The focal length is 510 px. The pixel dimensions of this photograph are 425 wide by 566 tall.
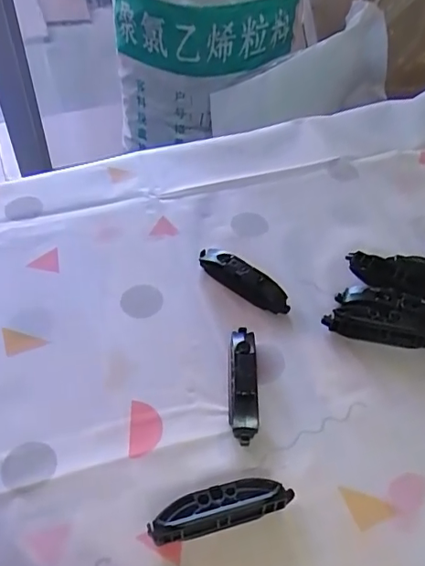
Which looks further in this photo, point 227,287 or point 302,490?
point 227,287

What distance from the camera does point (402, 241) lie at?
44.4 cm

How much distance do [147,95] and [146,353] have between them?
0.708 metres

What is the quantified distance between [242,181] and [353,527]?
1.001 ft

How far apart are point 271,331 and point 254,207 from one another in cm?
13.2

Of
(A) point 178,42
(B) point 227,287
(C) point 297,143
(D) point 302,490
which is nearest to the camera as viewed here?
(D) point 302,490

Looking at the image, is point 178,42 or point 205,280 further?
point 178,42

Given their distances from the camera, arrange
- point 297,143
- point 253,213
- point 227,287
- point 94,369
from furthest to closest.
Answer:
1. point 297,143
2. point 253,213
3. point 227,287
4. point 94,369

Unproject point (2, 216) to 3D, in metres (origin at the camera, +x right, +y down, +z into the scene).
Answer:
(-0.179, -0.056, 0.436)

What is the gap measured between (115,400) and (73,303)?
8.6cm

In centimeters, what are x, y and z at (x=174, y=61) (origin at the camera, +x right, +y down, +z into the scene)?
(-6.6, -38.2, 89.4)

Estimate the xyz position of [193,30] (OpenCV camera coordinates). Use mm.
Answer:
(-31, -400, 822)

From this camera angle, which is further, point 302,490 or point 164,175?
point 164,175

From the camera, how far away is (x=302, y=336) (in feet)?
1.237

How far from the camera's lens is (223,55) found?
0.873 meters

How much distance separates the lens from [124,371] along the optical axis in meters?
0.352

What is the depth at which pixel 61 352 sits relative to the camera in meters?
0.359

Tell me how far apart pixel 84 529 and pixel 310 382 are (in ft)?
0.549

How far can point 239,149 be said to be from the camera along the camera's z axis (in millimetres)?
508

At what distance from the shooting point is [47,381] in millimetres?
346

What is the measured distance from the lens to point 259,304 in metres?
0.386

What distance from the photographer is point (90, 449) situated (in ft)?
1.025

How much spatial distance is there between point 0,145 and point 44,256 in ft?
3.620
